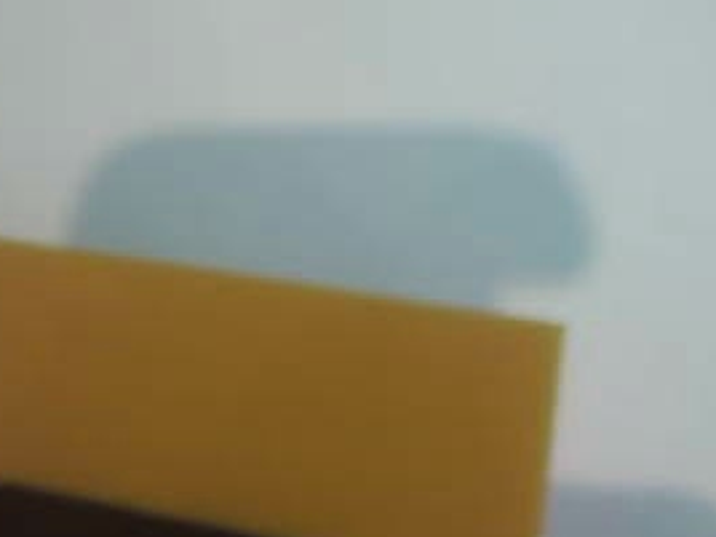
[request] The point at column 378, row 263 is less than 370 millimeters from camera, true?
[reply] yes
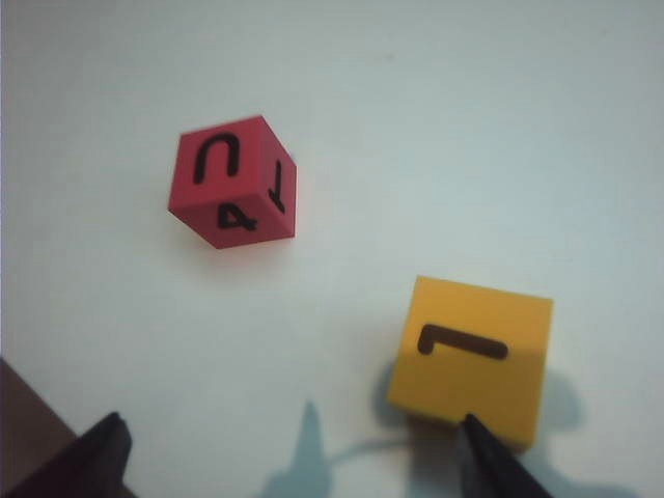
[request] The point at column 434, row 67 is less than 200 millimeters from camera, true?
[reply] no
